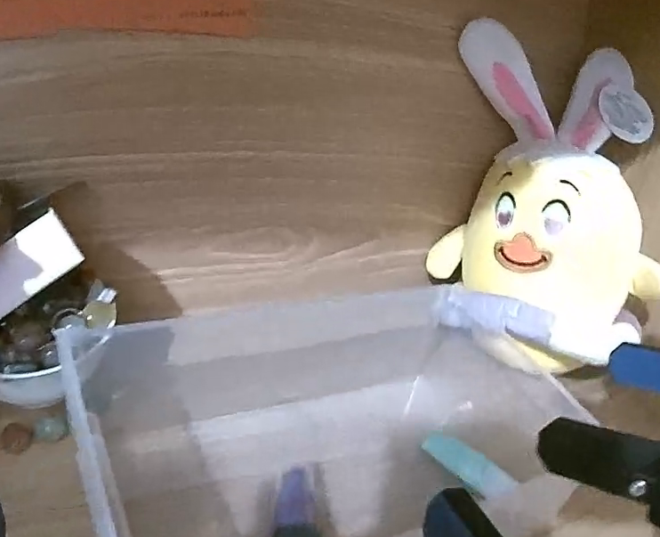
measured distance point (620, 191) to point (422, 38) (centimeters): 18.4
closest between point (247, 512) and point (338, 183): point (247, 512)
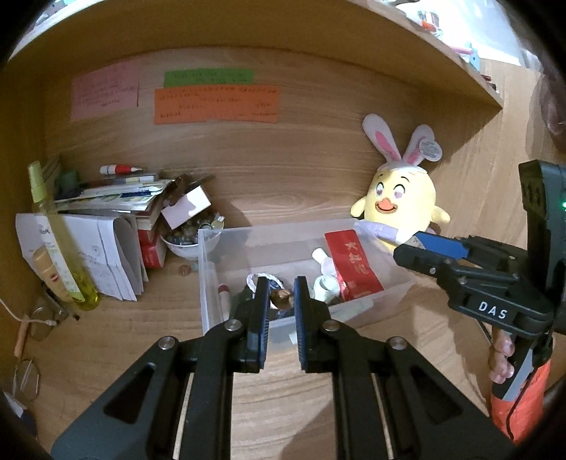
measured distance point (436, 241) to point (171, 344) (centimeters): 21.5
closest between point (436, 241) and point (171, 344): point (171, 344)
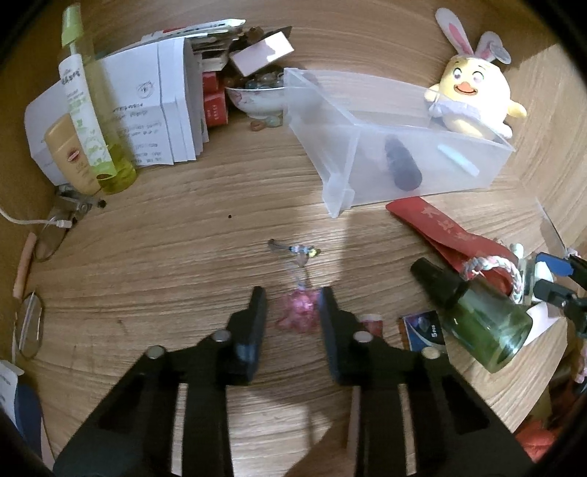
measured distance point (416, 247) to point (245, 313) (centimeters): 13.5
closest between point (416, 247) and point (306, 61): point (416, 247)
